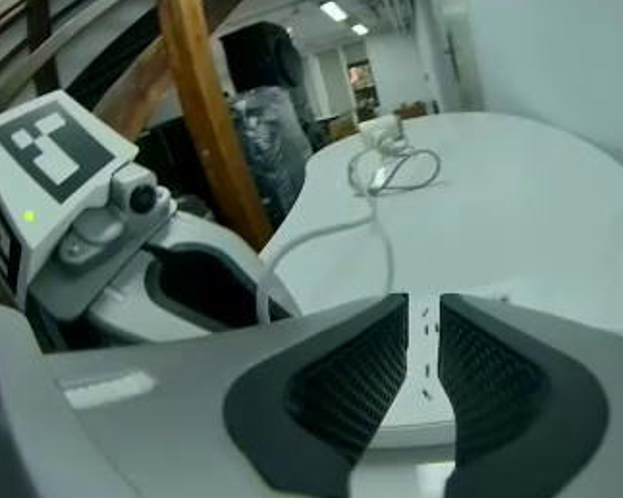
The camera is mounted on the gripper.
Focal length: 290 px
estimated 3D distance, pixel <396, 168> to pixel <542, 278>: 38.5 centimetres.
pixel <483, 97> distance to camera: 89.1 centimetres.
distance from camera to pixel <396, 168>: 52.3 centimetres.
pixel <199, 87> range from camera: 120.2 centimetres.
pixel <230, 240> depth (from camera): 20.7 centimetres.
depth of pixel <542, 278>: 18.6 centimetres.
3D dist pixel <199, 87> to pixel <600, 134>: 143.1 centimetres.
